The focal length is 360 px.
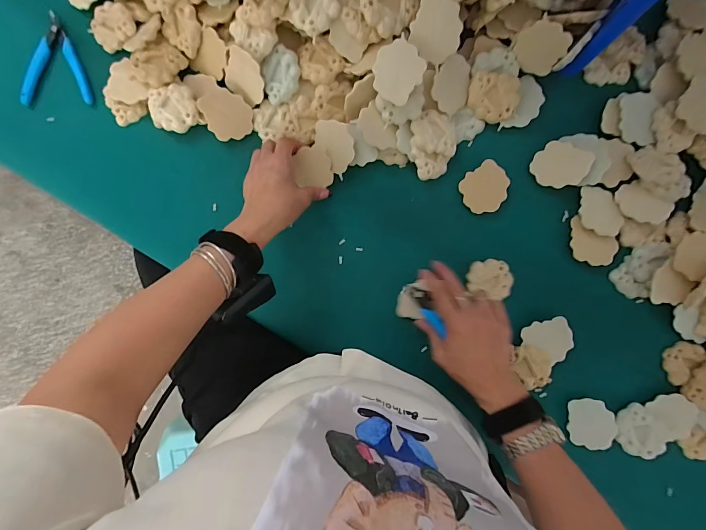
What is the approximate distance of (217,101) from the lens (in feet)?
1.51

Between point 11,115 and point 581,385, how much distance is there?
815mm

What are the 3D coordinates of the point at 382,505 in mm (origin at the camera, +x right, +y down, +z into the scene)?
(14, 111, 169)

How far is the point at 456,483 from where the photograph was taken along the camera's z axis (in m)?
0.22

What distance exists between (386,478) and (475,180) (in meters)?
0.38

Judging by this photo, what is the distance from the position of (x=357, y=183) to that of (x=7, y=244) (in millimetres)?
1385

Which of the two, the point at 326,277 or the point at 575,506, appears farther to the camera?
the point at 326,277

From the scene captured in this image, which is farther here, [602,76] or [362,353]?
[602,76]

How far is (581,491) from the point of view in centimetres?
32.1

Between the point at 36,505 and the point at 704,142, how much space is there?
688 millimetres

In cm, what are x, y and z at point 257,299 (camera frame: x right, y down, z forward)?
(-10.7, 3.9, 41.0)

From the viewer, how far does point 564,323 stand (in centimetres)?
45.1

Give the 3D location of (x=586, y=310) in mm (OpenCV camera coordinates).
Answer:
(292, 57, 457)

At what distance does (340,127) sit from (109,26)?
1.089 ft

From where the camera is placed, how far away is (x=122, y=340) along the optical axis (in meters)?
0.29

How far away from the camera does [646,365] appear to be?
456 mm

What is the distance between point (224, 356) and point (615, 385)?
487 mm

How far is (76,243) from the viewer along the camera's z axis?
120.8cm

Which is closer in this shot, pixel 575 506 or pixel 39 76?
pixel 575 506

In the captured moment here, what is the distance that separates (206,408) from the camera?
43.6cm

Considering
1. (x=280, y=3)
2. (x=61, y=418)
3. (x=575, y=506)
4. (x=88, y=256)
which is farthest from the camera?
(x=88, y=256)

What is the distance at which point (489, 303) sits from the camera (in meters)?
0.43

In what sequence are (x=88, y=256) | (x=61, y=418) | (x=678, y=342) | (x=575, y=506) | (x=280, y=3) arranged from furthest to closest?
(x=88, y=256), (x=678, y=342), (x=280, y=3), (x=575, y=506), (x=61, y=418)
